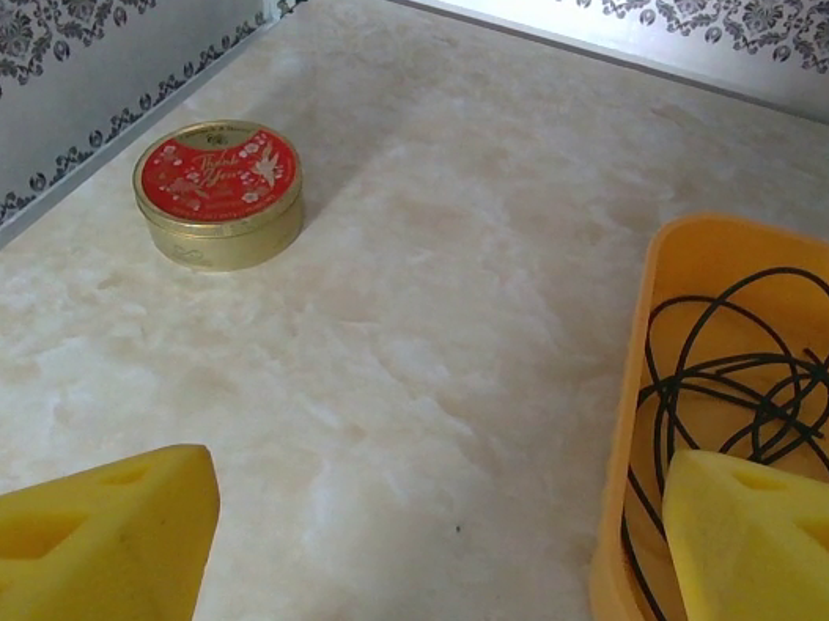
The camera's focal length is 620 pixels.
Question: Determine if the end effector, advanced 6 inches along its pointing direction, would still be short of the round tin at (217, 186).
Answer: yes

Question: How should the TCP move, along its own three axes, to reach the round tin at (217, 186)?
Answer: 5.1 inches left, 2.0 inches down and 10.7 inches forward

